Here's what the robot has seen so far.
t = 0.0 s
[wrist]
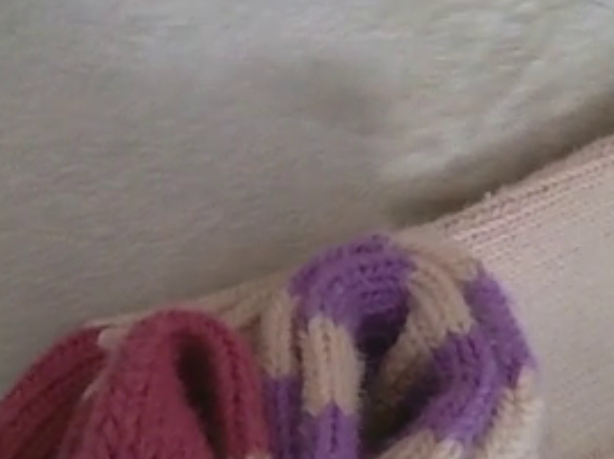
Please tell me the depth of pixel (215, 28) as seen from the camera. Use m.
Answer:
0.085
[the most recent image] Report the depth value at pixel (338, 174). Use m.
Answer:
0.100
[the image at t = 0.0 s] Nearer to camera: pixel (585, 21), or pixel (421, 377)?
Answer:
pixel (421, 377)
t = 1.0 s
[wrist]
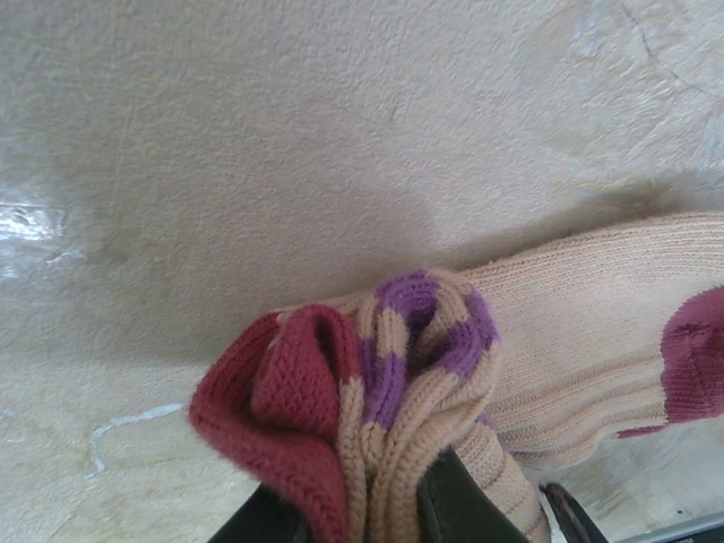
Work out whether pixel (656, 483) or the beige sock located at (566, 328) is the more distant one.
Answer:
pixel (656, 483)
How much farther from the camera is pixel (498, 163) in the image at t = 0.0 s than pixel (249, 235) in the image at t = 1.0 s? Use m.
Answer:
0.030
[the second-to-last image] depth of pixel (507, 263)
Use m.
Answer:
0.110
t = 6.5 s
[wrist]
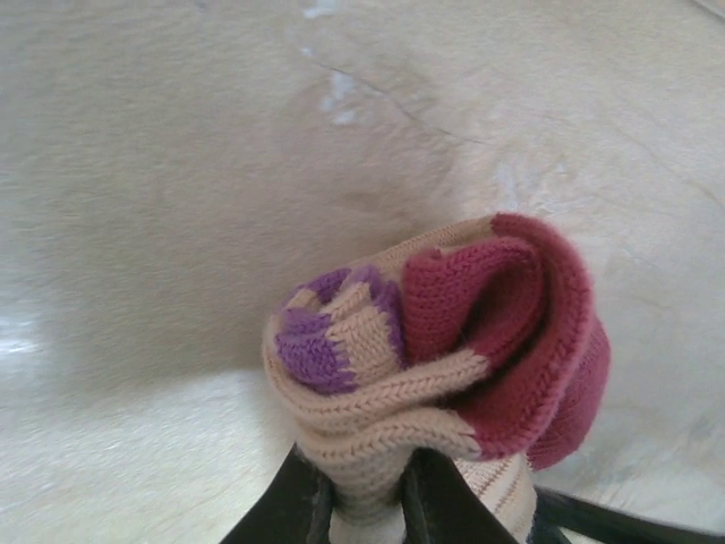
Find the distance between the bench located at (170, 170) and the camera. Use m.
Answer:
0.086
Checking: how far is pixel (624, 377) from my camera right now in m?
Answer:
0.179
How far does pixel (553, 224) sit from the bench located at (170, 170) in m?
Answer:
0.107
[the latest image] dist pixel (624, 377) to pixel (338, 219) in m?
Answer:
0.148
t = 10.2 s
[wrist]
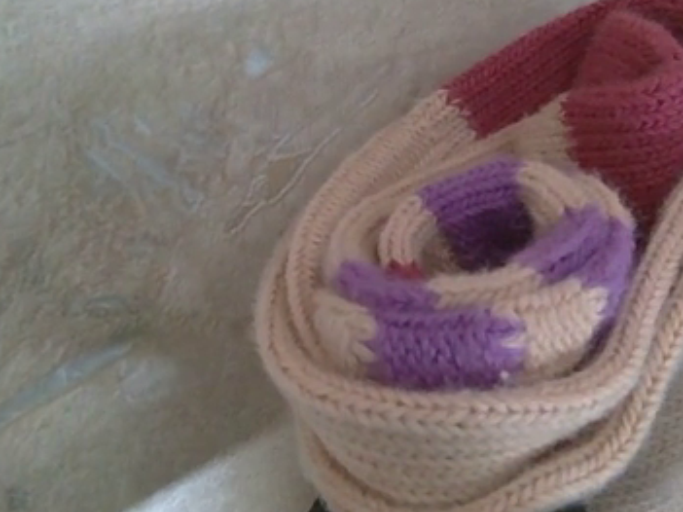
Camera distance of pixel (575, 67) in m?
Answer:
0.096
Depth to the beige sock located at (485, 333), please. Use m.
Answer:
0.065
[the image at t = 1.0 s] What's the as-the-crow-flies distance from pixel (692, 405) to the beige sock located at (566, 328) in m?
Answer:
0.062
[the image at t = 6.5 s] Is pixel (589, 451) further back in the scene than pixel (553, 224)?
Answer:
Yes
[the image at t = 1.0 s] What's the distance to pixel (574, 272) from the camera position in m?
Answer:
0.108
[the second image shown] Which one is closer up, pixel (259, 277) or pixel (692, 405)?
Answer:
pixel (259, 277)
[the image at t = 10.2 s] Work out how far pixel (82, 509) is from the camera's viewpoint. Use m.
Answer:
0.101
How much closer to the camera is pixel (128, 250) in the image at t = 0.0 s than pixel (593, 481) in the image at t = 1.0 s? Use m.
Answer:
0.119
